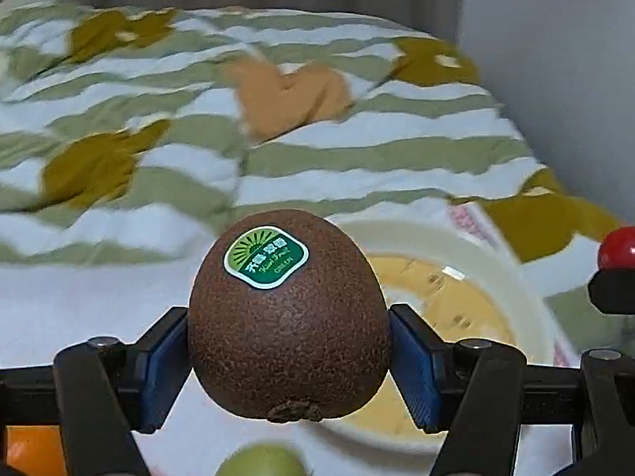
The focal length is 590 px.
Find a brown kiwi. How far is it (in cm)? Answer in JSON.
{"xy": [306, 346], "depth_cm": 12.7}
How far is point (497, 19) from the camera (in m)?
1.25
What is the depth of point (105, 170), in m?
0.78
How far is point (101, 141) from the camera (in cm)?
83.8
